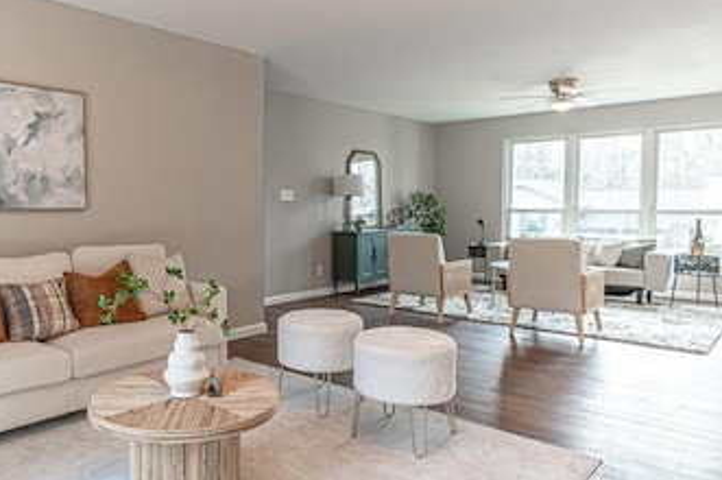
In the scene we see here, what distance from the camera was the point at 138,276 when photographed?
3.63m

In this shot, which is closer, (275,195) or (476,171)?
(275,195)

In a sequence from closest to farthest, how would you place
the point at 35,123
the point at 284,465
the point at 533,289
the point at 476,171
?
1. the point at 284,465
2. the point at 35,123
3. the point at 533,289
4. the point at 476,171

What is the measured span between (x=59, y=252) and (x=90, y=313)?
2.28 ft

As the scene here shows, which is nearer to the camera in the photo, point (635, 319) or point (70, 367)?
point (70, 367)

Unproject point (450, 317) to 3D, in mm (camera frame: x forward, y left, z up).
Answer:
(6281, -866, -800)

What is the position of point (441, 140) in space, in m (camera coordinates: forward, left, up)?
(9.60, -1.20, 1.60)

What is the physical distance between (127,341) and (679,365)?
395 cm

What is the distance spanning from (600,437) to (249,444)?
180 centimetres

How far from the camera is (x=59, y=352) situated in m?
2.79

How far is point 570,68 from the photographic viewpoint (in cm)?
598

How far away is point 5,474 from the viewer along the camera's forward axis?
7.79 ft

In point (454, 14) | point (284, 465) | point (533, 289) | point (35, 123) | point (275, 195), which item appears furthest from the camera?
point (275, 195)

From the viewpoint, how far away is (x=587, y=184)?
8.54 metres

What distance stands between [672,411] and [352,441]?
77.0 inches

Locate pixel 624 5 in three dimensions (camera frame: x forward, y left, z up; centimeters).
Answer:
(420, -172, 158)

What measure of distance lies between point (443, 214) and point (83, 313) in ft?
22.9

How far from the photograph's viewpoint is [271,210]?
6681 mm

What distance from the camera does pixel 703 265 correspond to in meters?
7.31

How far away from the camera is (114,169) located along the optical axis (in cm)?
399

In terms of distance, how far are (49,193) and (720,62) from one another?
598 centimetres

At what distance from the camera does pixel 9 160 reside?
11.0ft

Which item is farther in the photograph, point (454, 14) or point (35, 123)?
point (454, 14)
